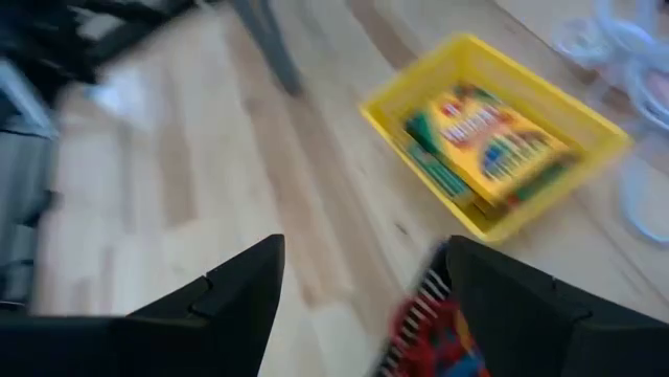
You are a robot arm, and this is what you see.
how far forward must the claw go to be level with the yellow tray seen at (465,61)
Report lengths in m. Answer in a sentence. Answer: The approach depth from the fingertips to the yellow tray is about 0.227 m.
Before approaching the yellow tray, how far must I move horizontally and vertically to be lined up? Report lengths in m. Answer in a sentence. Answer: The lateral and vertical move bringing the gripper in line with the yellow tray is 0.106 m right and 0.058 m up.
